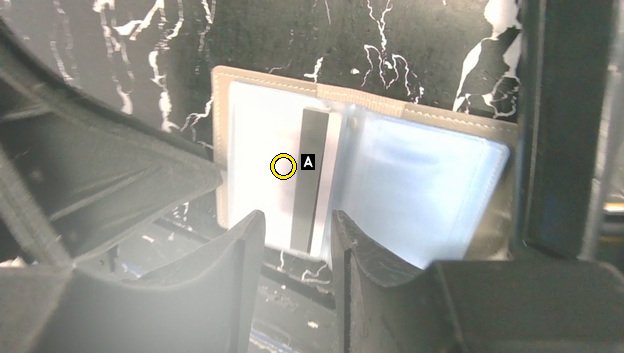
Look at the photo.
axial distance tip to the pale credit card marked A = 3.2 cm
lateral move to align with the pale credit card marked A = left: 0.7 cm
